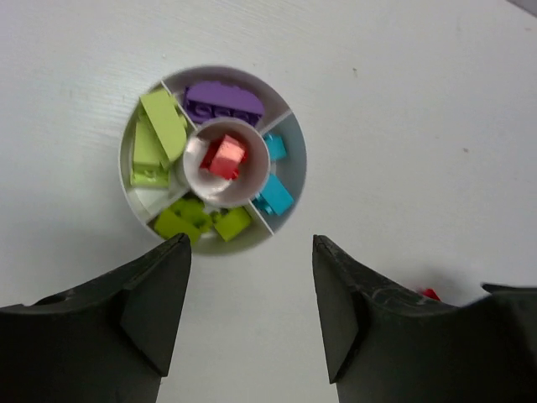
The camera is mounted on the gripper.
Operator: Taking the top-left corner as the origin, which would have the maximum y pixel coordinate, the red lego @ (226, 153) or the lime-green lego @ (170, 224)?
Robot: The lime-green lego.
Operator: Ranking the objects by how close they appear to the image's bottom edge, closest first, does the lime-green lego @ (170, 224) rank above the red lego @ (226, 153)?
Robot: Yes.
